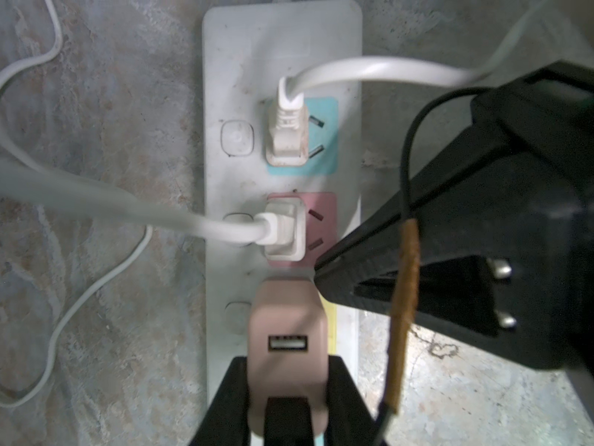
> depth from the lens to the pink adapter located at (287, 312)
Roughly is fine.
8 cm
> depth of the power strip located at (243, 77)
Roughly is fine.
12 cm
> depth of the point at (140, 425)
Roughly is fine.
16 cm
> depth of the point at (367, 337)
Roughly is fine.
15 cm
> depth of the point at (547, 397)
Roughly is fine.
15 cm
